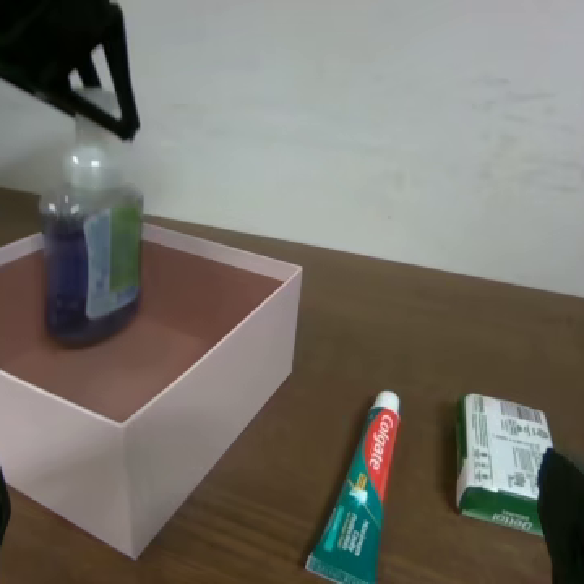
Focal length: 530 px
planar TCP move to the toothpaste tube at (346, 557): Right 43 mm; down 161 mm.
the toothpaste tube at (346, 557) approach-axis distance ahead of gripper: 113 mm.
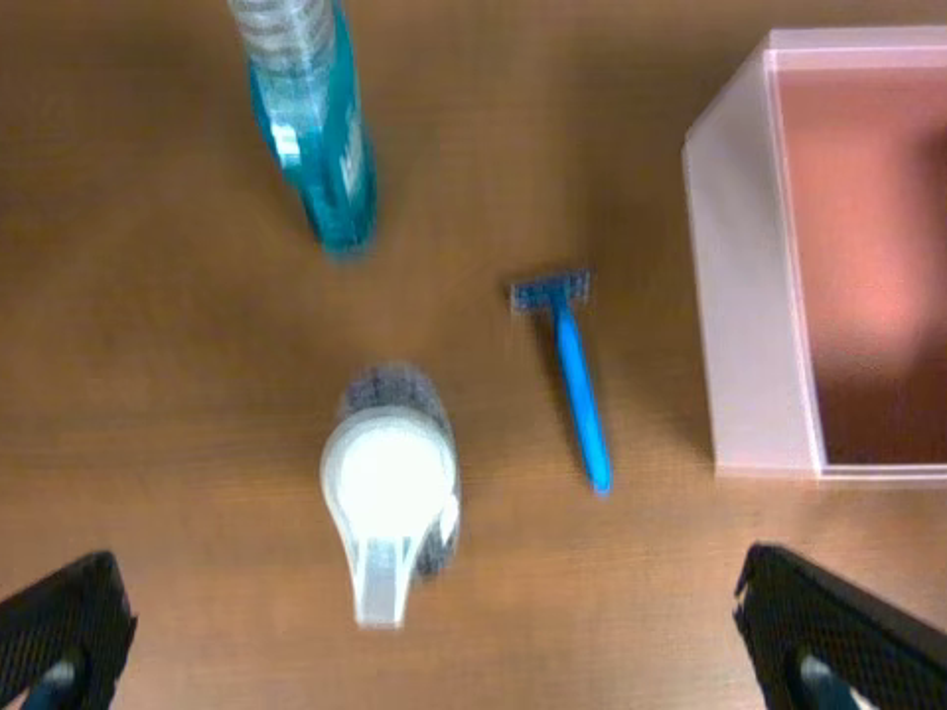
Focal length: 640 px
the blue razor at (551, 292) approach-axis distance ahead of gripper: 260 mm.
